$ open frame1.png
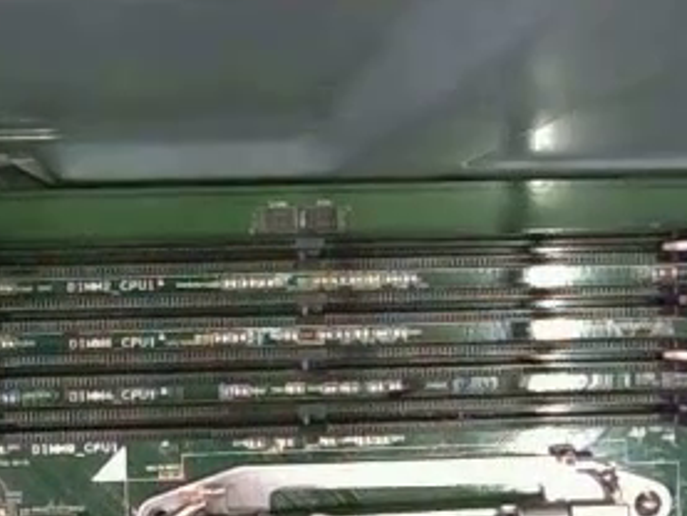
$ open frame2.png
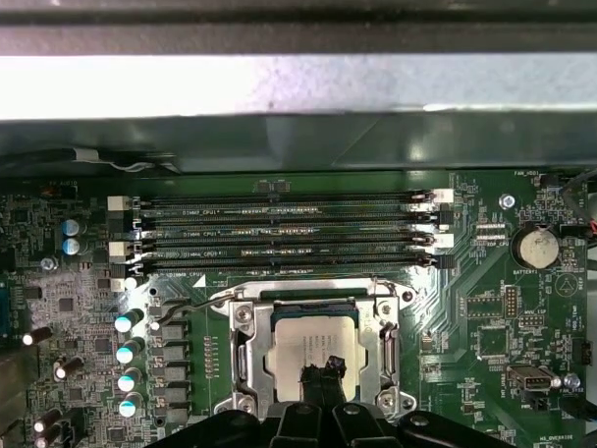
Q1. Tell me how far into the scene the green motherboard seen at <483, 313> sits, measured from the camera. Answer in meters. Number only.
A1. 0.200

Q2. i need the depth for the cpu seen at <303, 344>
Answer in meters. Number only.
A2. 0.187

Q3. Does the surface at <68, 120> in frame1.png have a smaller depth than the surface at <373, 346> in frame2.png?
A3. yes

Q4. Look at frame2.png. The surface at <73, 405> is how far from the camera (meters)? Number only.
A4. 0.191

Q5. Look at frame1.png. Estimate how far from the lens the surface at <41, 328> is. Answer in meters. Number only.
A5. 0.177

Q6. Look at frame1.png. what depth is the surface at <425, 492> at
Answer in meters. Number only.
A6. 0.189

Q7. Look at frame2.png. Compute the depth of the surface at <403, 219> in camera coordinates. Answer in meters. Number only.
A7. 0.193

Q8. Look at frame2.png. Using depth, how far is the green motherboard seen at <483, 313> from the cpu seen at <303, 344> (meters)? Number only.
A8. 0.095

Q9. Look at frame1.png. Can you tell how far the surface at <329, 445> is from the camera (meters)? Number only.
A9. 0.187

